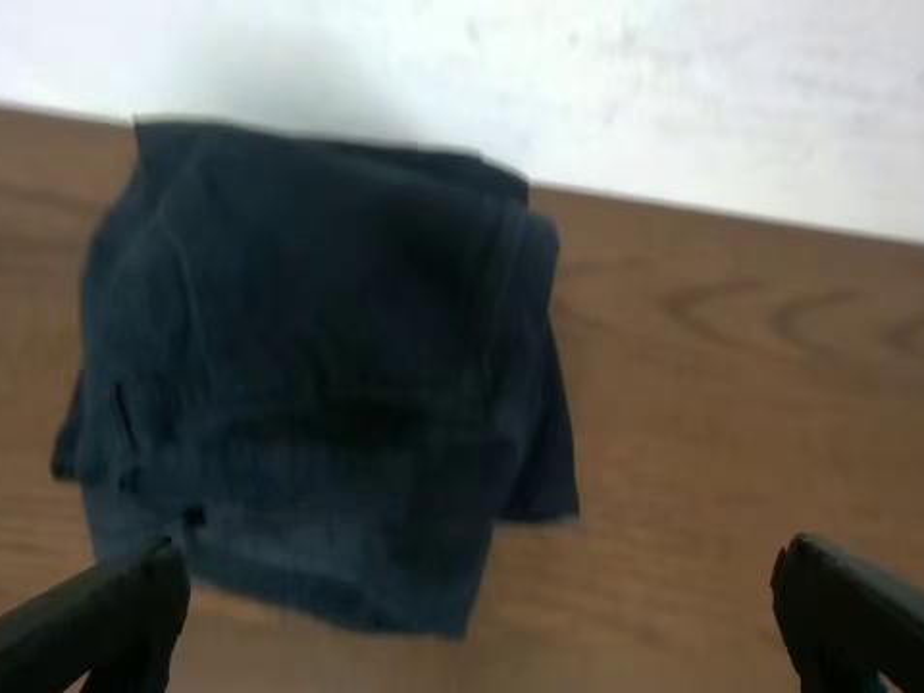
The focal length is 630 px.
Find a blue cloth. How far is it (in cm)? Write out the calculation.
Pixel: (314, 430)
Edges: (83, 352), (566, 411)
Size in the image = sqrt((566 - 83)^2 + (411 - 352)^2) = 487 px
Real size ≈ 29.2 cm
Distance from the camera = focal length * real size / size in the image = 630 * 29.2 / 487 = 37.8 cm
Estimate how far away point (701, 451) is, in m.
0.452
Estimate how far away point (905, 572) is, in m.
0.436
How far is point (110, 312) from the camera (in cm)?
33.5
